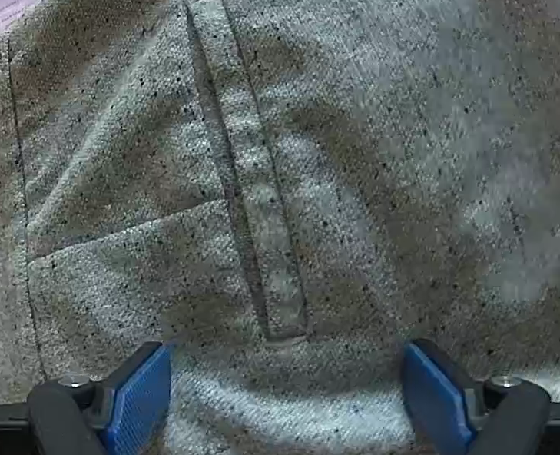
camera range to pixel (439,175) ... 15.4 cm
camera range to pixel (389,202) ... 15.4 cm
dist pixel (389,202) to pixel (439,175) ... 1.6 cm
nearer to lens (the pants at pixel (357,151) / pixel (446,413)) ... pixel (446,413)
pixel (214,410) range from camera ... 15.3 cm
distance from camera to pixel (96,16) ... 18.0 cm
